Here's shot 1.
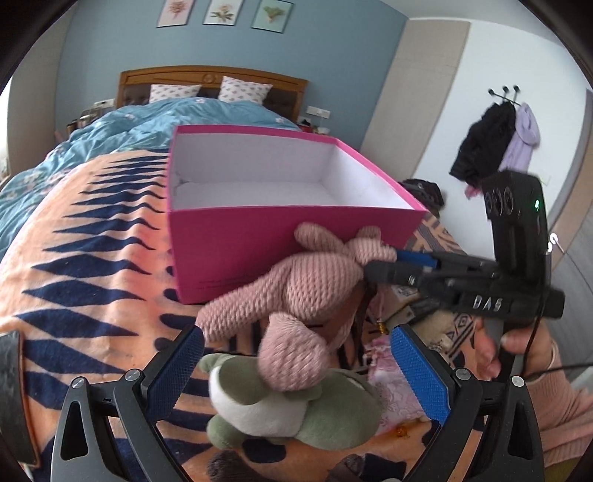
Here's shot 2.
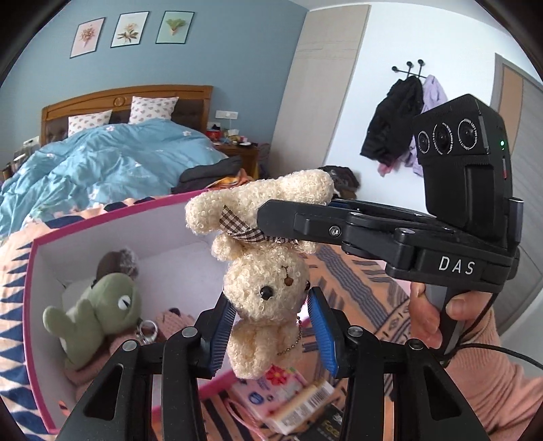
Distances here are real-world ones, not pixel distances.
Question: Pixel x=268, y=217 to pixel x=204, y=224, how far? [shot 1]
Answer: approximately 47 millimeters

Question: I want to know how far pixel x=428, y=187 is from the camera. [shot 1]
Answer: approximately 1420 millimeters

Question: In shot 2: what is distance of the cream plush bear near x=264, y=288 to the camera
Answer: approximately 103 millimeters

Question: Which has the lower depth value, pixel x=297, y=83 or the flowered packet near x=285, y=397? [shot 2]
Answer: the flowered packet near x=285, y=397

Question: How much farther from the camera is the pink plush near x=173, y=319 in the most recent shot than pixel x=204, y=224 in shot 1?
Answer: 42 millimeters

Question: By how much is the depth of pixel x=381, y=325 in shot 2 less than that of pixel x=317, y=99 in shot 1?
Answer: 1536 millimeters

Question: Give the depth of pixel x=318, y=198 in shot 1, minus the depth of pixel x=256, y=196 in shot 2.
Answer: 303 millimeters

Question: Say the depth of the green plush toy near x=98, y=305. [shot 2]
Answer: approximately 143 millimeters

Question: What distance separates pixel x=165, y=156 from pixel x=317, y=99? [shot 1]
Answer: approximately 2046 millimeters

